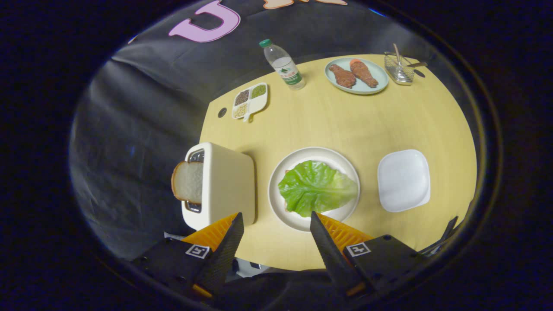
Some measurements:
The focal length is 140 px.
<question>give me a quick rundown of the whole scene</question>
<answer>Fisheye view of a light wood-look table with a white plate of lettuce in the middle, a white toaster holding bread on the left and an empty white dish on the right. Toward the back are a sectioned tray, a clear bottle with a green cap, a plate with two pieces of meat and a clear glass container. Two black and orange gripper jaws come in from the bottom, and dark sheeting surrounds the table.</answer>
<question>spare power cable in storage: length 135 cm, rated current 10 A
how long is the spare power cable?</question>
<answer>135 cm</answer>
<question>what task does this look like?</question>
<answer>Preparing food, maybe a sandwich.</answer>
<question>Report the point-to-point distance between the counter at <345, 125> and the leafy greens at <316, 187>. I need it in centimetres.</question>
<answer>19.3 cm</answer>
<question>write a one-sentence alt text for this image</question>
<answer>A two-jawed gripper reaches toward a plate of lettuce on a table set with a toaster, meat and a water bottle.</answer>
<question>Tell me how far into the scene the round plate at <281, 173> sits, measured from the camera. I need it in centimetres.</question>
<answer>34.6 cm</answer>
<question>Camera distance of the toaster at <227, 185>? I need it in centimetres.</question>
<answer>28.5 cm</answer>
